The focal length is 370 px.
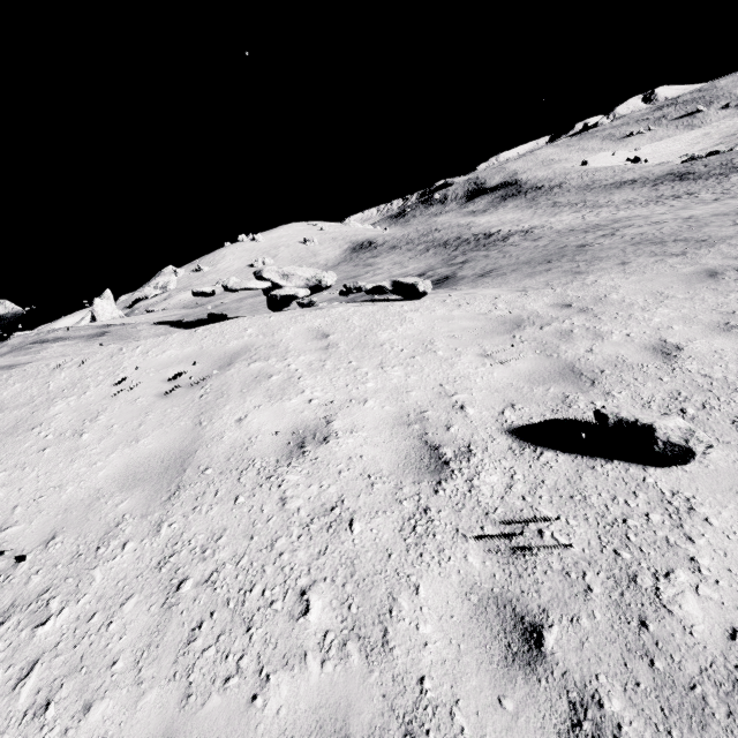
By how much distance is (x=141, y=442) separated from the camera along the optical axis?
371 centimetres

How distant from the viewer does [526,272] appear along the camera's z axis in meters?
11.0

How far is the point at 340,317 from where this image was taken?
237 inches

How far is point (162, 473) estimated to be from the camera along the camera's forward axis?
3.25 meters

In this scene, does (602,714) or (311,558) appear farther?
(311,558)

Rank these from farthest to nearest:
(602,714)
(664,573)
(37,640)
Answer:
(37,640)
(664,573)
(602,714)

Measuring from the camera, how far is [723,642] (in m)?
1.71

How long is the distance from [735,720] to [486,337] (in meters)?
4.34

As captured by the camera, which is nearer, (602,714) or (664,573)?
(602,714)

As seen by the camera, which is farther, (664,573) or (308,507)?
(308,507)

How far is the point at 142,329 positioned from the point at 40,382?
3.77 meters

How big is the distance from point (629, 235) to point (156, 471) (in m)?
18.5

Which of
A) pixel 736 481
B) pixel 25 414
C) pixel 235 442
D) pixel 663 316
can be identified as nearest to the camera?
pixel 736 481

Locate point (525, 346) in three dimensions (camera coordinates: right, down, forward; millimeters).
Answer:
(2167, -312, 5117)

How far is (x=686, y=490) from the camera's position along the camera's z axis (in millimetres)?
2504

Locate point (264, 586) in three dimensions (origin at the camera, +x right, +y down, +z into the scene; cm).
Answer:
(-62, 130, 221)

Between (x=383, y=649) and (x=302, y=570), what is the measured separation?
25.1 inches

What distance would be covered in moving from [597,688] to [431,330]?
4.43 m

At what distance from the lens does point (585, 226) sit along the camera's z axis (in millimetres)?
33156

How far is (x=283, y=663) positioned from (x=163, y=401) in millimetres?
3309

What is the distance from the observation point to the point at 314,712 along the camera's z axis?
65.8 inches

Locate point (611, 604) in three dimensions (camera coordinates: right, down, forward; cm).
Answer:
(128, 125, 195)

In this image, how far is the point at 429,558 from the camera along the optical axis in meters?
2.33
